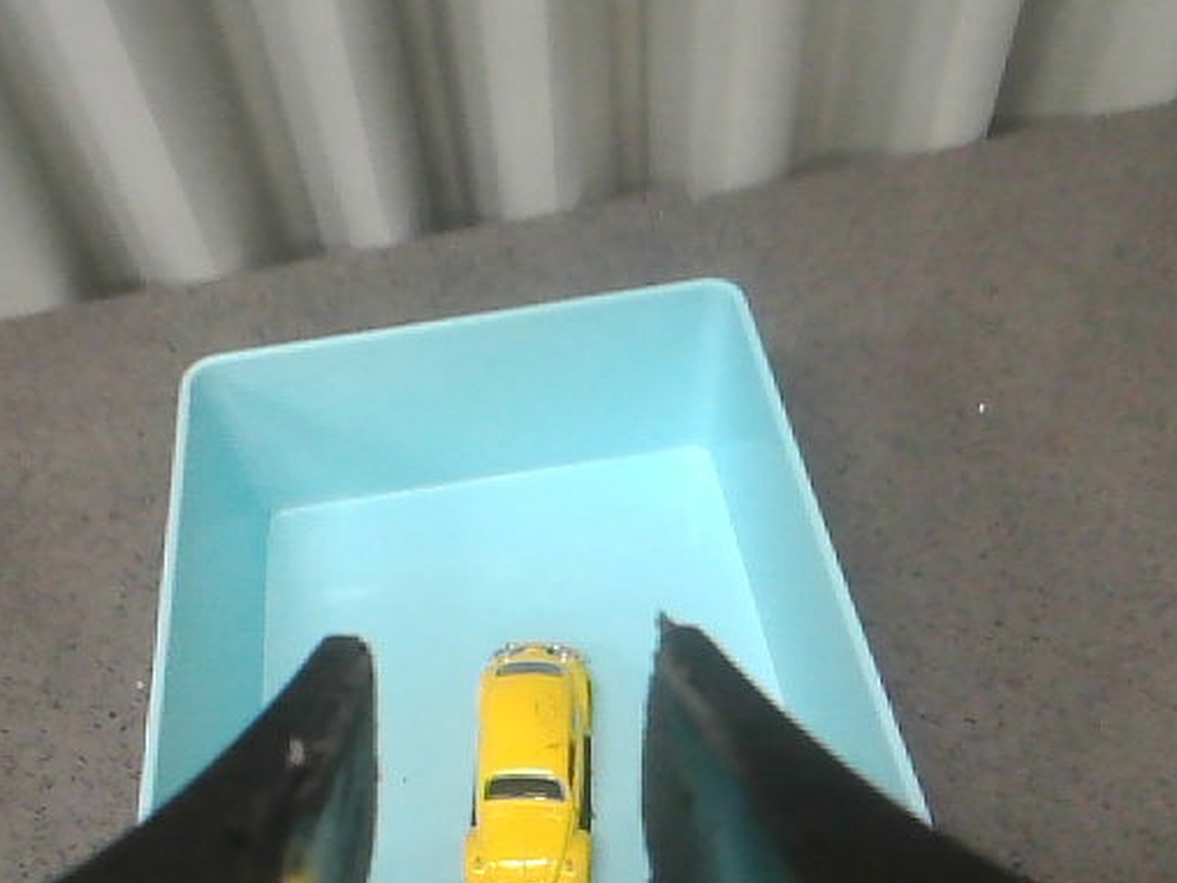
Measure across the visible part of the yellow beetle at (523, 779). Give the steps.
Real size ≈ 4.2 cm
Edges: (476, 779), (589, 779)
Size in pixels = 589 − 476 = 113 px
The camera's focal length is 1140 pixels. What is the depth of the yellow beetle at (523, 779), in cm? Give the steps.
Distance = focal length × real size / size in pixels = 1140 × 4.2 / 113 = 42.4 cm
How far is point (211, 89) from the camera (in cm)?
56.5
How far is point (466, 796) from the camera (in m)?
0.451
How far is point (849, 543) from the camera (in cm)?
50.4
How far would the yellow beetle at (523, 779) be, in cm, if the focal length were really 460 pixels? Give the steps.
Distance = focal length × real size / size in pixels = 460 × 4.2 / 113 = 17.1 cm
